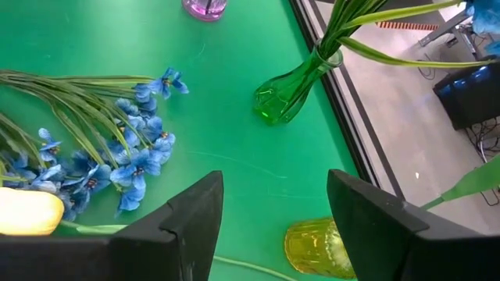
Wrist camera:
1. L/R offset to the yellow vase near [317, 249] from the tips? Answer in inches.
right: 2.3
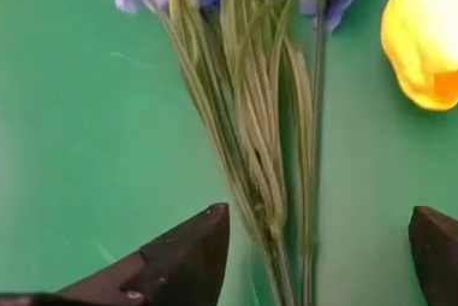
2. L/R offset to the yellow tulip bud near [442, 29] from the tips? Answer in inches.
right: 1.5
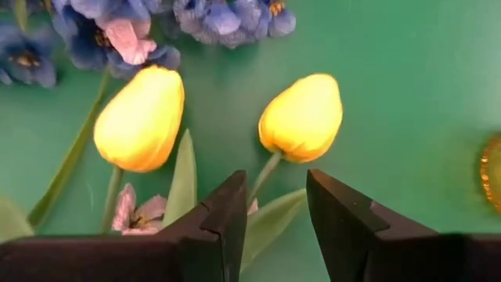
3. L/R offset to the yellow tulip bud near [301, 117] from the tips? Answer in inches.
right: 0.5
